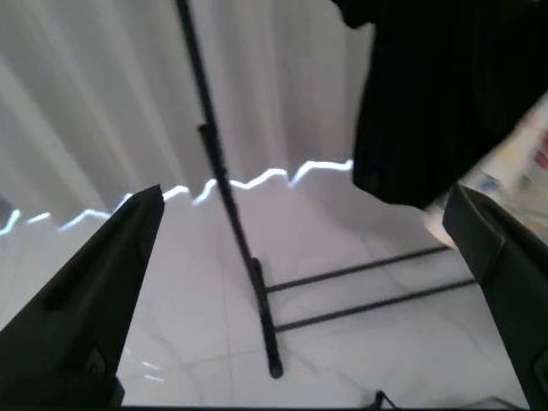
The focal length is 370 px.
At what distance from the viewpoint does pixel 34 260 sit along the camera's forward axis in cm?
138.2

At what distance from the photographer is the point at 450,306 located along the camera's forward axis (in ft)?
3.758

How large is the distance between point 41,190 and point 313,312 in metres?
1.080

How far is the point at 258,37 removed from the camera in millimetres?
1124

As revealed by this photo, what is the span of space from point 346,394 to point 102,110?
1.143 meters

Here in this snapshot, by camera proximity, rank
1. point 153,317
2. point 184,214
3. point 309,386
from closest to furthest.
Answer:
1. point 309,386
2. point 153,317
3. point 184,214

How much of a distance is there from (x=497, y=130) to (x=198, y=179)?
3.610 ft

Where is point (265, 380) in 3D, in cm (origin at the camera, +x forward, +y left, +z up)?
(105.5, 2.2, -50.6)

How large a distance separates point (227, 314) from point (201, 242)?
30.5cm

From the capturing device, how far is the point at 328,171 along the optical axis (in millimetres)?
1537

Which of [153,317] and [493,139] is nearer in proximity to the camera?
[493,139]

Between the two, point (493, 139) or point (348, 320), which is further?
point (348, 320)

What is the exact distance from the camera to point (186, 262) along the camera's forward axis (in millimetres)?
1325

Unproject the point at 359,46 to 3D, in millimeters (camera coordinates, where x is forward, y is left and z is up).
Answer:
(1202, -281, 522)

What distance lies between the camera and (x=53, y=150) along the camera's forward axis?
4.075ft

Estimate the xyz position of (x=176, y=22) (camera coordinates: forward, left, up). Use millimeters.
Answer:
(1047, 276, 522)

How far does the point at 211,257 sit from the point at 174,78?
0.620 meters

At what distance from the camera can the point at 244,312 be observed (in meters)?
1.192

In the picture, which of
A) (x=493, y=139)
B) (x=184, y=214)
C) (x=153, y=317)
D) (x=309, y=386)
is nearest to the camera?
(x=493, y=139)

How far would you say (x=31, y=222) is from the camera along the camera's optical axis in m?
1.497

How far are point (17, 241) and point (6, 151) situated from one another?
0.416 metres

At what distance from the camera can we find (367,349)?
3.561ft
